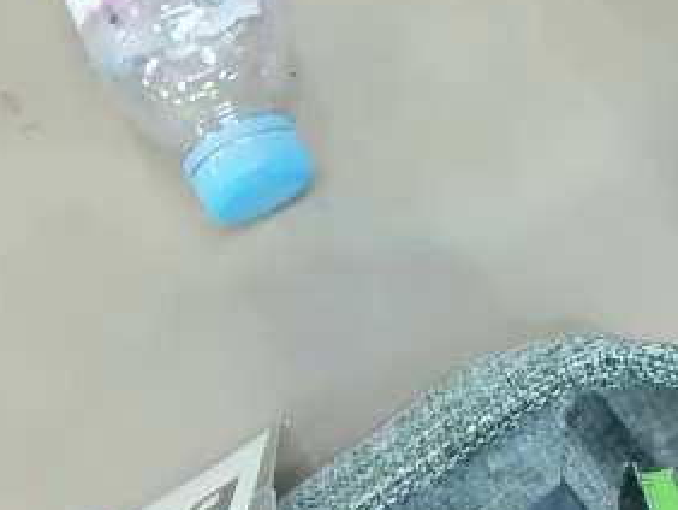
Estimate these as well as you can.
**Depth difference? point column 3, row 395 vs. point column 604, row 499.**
about 35 mm

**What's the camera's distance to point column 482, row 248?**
about 247 mm

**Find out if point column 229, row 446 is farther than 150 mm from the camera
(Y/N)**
Y

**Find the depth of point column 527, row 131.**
about 250 mm

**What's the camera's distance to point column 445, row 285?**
about 247 mm

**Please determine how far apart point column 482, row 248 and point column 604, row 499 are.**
about 79 mm

